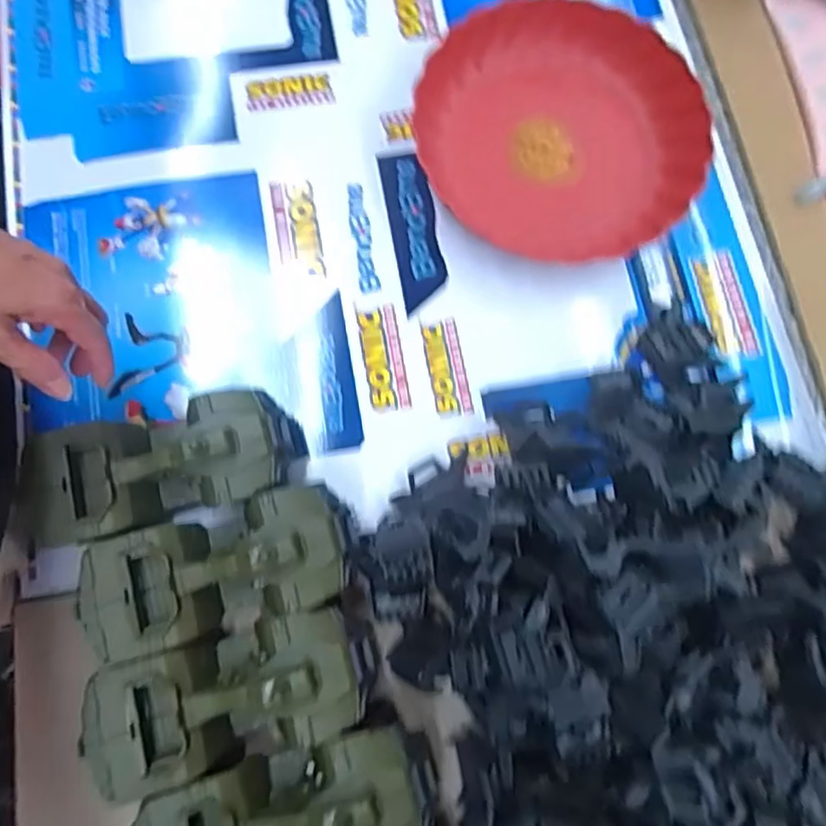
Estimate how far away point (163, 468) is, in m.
0.439
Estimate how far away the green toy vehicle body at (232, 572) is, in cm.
45.8
